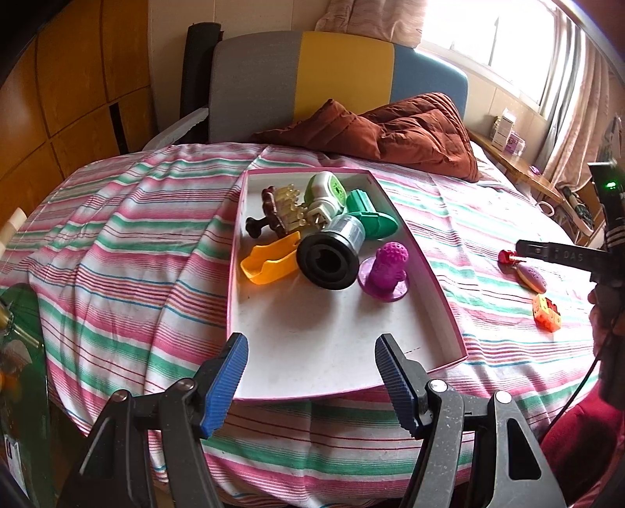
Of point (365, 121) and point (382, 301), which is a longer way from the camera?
Point (365, 121), by depth.
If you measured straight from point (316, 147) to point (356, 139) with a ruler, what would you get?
It comes to 8.1 cm.
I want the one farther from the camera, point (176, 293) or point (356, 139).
Point (356, 139) is deeper.
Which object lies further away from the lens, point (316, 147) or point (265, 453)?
Point (316, 147) is deeper.
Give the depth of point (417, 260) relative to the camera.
Point (417, 260) sits about 23.8 cm away.
